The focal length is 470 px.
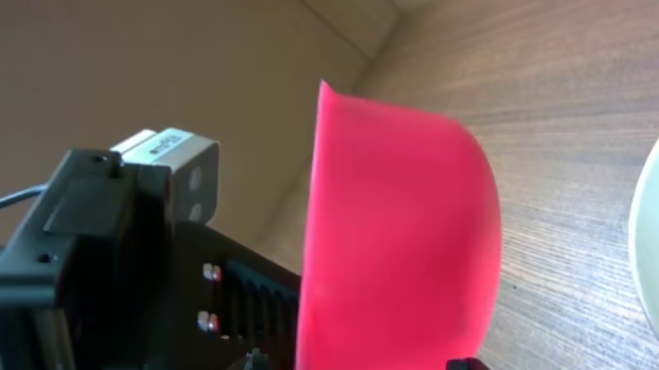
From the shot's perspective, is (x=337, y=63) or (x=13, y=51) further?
(x=337, y=63)

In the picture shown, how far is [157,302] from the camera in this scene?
0.13 metres

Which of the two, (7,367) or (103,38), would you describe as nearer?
(7,367)

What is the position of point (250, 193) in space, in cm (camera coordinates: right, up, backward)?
(-13.3, -1.6, -82.0)

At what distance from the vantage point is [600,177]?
12.20 inches

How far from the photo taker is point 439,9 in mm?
733

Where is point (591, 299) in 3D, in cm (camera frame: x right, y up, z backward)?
(15.6, -6.8, -26.6)

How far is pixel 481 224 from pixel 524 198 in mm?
270

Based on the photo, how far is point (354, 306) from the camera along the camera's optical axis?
0.338 ft

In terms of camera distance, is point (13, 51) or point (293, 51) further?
point (293, 51)

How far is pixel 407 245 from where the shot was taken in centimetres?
10.8

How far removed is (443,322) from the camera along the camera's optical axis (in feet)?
0.35

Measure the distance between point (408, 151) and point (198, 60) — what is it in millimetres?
703

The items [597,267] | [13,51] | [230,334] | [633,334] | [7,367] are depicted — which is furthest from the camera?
[13,51]

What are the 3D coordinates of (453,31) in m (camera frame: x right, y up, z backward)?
(0.171, 0.210, -0.641)

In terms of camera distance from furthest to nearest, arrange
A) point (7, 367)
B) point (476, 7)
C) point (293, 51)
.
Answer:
point (293, 51) → point (476, 7) → point (7, 367)

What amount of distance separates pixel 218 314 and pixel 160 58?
0.68 m

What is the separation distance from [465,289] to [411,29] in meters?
0.74

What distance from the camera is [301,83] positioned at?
0.82 metres

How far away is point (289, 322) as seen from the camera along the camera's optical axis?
15.7cm

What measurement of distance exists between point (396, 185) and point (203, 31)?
71.7 cm

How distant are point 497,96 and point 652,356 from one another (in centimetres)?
30.3

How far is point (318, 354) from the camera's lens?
0.335 feet
